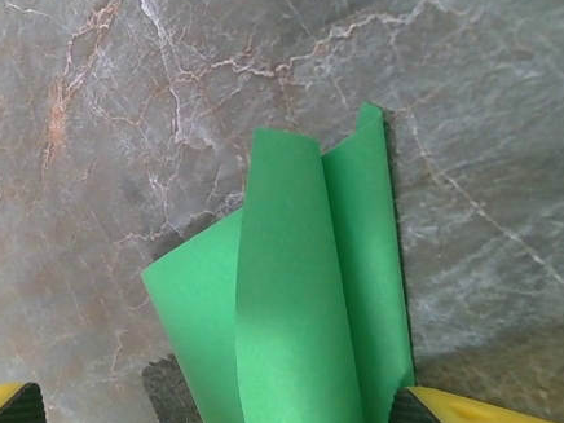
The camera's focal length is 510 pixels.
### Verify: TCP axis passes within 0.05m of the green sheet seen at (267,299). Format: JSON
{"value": true}

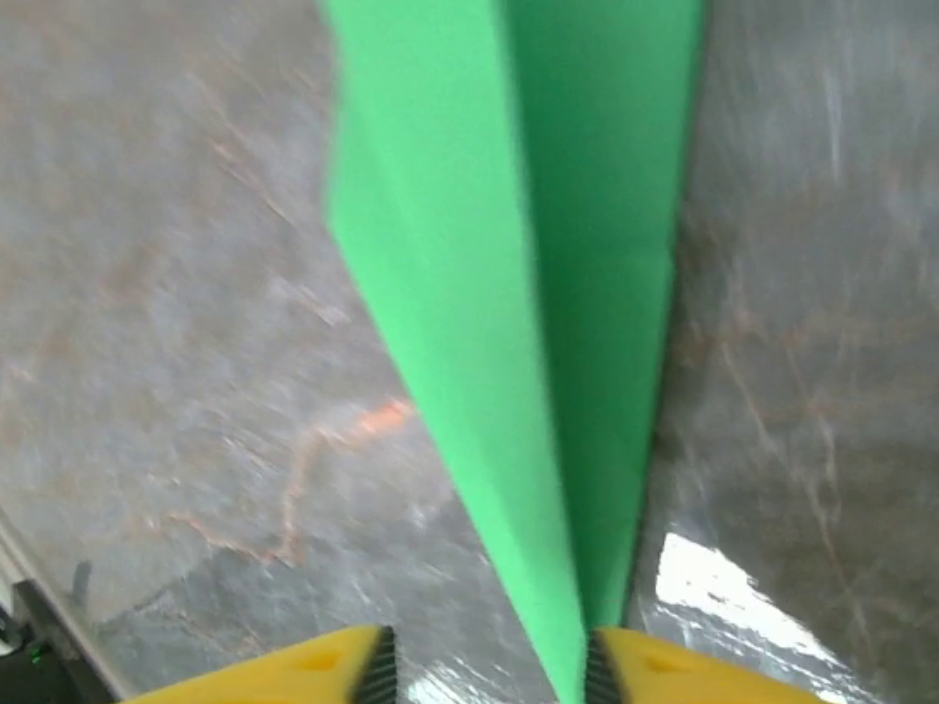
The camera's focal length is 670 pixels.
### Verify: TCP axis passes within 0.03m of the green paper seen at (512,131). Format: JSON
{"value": false}

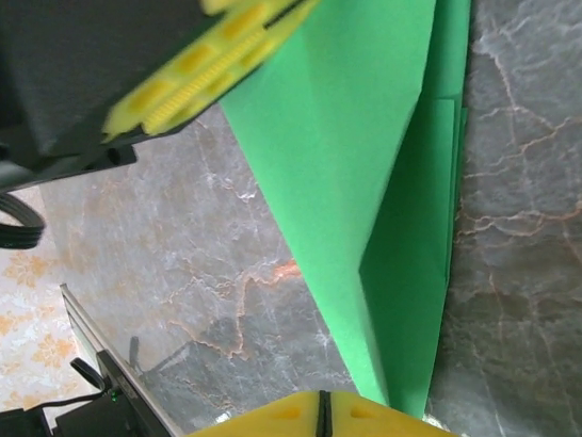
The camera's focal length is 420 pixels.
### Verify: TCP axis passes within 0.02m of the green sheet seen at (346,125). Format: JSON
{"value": false}

